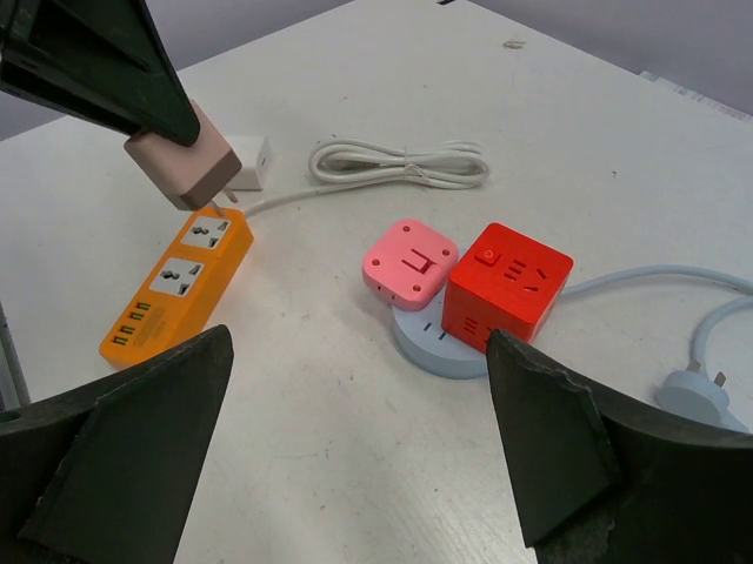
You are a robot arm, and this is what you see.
Operator: In the camera's image, would moving the white plug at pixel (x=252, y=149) straight to the left head it toward the red cube at pixel (x=506, y=284)?
Robot: no
Operator: Taking horizontal pixel position as a number rising toward the right, does the orange power strip score higher than the red cube at pixel (x=506, y=284)?
Robot: no
Operator: If you counted objects on each side of the photo's vertical midline, which side's count, right or left, would include the white plug?
Robot: left
Operator: Would the camera flash's light be stronger by the time it reached the white plug than at the red cube at pixel (x=506, y=284)?
Robot: no
Operator: For someone behind the camera facing the same way, is the orange power strip on their left-hand side?
Robot: yes
Operator: A shout from the camera bounces off each object. Which of the red cube at pixel (x=506, y=284) or the white plug sends its echo back quicker?
Robot: the red cube
